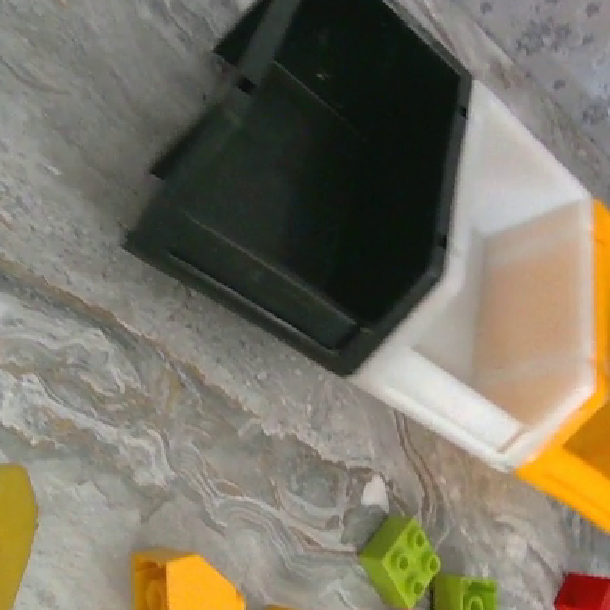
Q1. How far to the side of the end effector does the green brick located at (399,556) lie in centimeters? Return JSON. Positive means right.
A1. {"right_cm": 3.8}

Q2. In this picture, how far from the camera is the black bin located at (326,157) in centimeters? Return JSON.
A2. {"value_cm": 36.1}

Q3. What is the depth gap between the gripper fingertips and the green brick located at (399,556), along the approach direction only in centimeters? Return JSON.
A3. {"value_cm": 14.7}

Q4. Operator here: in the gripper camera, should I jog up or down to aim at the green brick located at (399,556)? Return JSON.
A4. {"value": "down"}

